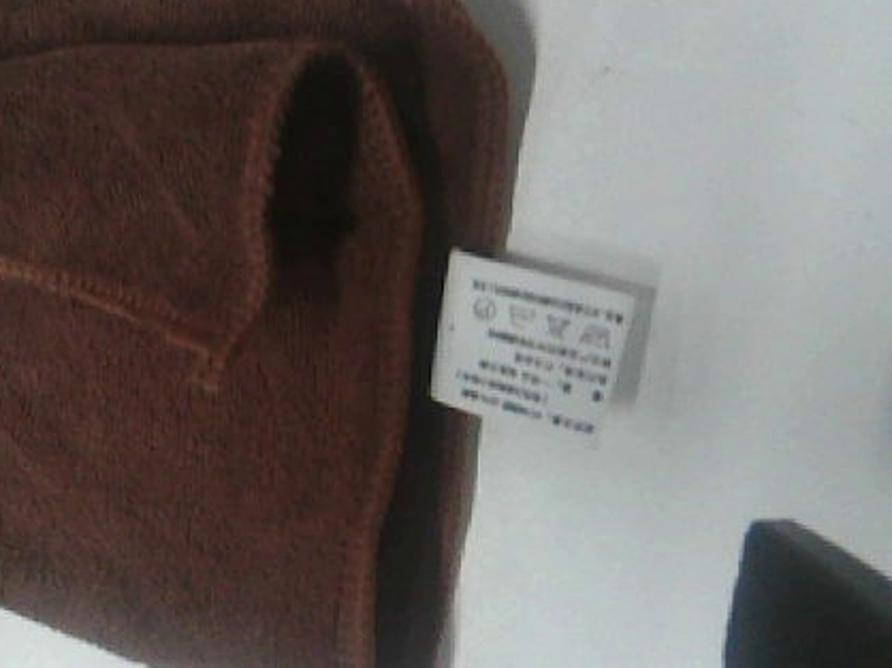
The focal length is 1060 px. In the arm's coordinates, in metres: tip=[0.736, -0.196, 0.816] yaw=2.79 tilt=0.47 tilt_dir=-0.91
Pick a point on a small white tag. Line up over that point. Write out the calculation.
Small white tag: pixel (543, 351)
Spot straight below the gripper: (494, 469)
Offset right in the picture ~ 0.008 m
Offset up in the picture ~ 0.021 m
Picture right, in the arm's axes = (cos(yaw), sin(yaw)) = (cos(2.79), sin(2.79)) = (-0.939, 0.344)
Picture up, in the arm's axes = (-sin(yaw), cos(yaw)) = (-0.344, -0.939)
Move = offset right * picture right + offset up * picture up = 0.008 * (-0.939, 0.344) + 0.021 * (-0.344, -0.939) = (-0.015, -0.017) m
Target = tip + move = (0.736, -0.196) + (-0.015, -0.017) = (0.721, -0.213) m
Distance to move = sqrt((-0.015)**2 + (-0.017)**2) = 0.023 m
Already lined up (within 0.02 m)? 0.023 >= 0.02, so no
